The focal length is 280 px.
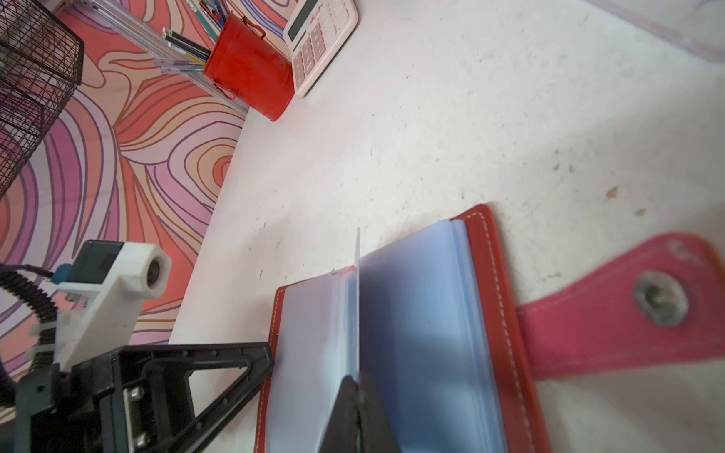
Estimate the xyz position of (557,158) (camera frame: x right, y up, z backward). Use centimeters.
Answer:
(7.5, 2.5, -11.0)

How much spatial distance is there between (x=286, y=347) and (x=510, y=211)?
5.70 inches

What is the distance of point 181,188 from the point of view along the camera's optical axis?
1.951 feet

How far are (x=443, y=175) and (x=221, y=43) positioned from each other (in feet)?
1.232

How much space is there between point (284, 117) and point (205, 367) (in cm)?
35.0

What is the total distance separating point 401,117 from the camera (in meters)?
0.196

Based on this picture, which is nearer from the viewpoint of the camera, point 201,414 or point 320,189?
point 201,414

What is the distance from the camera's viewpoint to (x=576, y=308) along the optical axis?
0.293 ft

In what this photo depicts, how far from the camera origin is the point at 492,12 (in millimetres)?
166

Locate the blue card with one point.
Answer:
(358, 283)

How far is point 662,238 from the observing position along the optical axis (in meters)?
0.082

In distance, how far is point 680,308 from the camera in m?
0.074

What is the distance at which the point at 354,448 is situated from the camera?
2.49 inches

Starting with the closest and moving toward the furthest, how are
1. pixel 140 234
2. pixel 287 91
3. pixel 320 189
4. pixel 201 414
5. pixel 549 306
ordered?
pixel 549 306 → pixel 201 414 → pixel 320 189 → pixel 287 91 → pixel 140 234

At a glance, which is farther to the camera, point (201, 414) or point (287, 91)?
point (287, 91)

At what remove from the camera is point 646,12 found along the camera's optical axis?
0.106m

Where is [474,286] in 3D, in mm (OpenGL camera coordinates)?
(43, -22, -109)

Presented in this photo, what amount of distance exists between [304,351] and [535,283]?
0.398 feet
